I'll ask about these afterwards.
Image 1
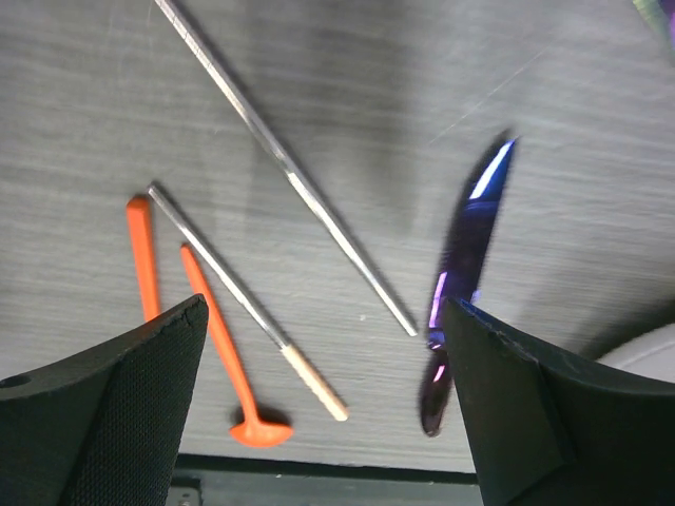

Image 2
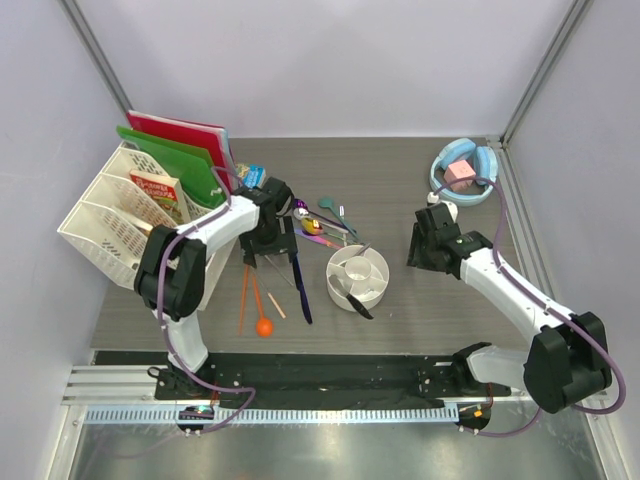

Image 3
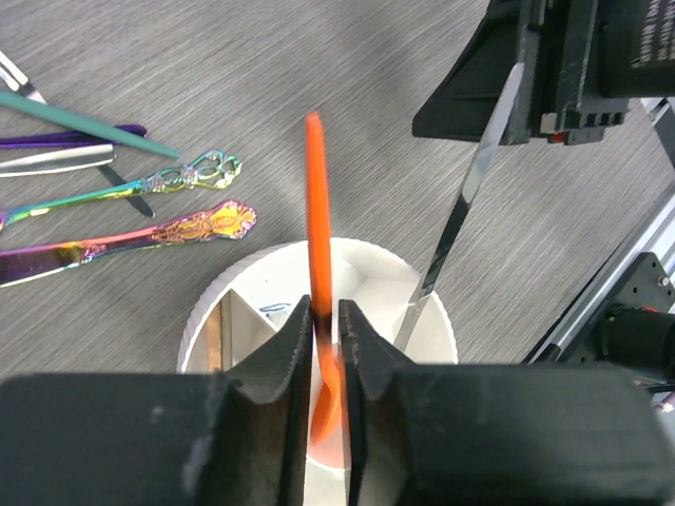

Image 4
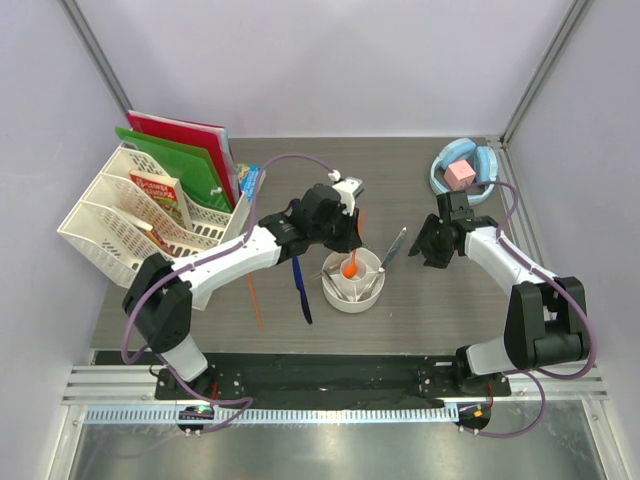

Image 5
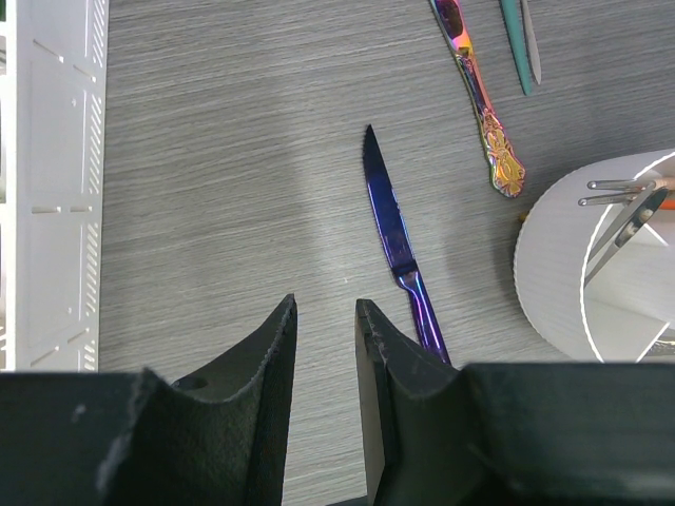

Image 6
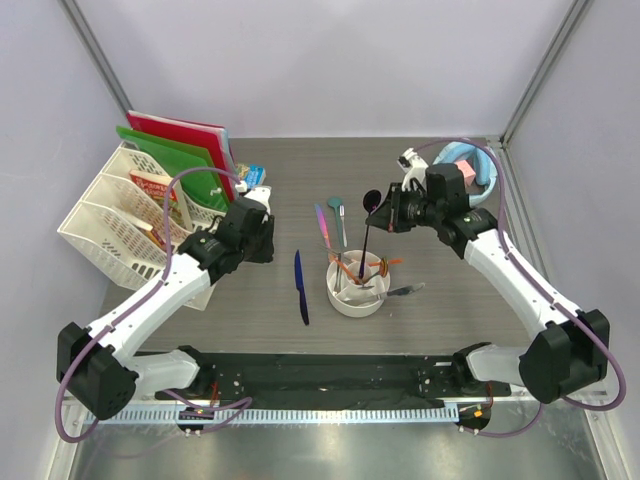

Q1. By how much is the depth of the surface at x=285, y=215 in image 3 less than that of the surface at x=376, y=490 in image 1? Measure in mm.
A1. 65

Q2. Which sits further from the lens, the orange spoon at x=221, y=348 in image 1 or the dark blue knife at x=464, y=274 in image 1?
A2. orange spoon

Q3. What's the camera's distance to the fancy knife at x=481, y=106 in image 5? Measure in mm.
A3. 295

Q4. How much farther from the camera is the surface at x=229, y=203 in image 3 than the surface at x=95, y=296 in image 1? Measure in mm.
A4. 83

